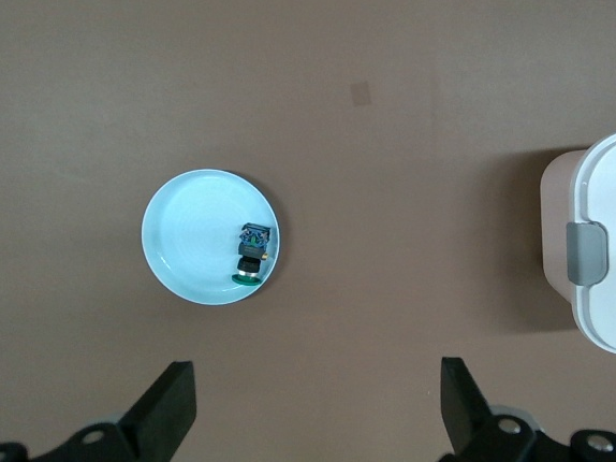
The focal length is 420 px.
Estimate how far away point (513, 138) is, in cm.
55.2
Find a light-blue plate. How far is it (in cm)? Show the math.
Position in the image: (196, 215)
Opposite edges: (142, 236), (278, 236)
Span in pixels = 278 - 142 = 136 px
Actual span ≈ 18.1 cm
Depth = focal length × actual span / span in pixels = 420 × 18.1 / 136 = 55.9 cm
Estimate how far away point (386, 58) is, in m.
0.538
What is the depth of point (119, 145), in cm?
55.4
